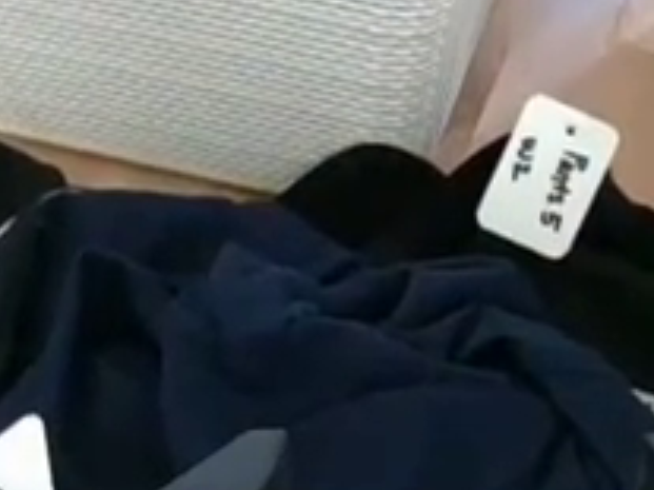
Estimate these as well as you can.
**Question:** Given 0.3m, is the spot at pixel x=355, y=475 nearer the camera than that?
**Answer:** yes

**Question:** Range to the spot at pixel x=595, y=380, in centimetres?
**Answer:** around 23.8cm

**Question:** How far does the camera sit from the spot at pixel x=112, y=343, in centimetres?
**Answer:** around 26.0cm

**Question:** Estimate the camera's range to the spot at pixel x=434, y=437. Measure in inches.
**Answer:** around 9.0in

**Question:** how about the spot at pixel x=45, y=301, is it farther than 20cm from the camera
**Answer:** yes

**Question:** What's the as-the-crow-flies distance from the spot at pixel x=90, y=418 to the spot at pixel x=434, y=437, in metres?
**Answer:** around 0.082m

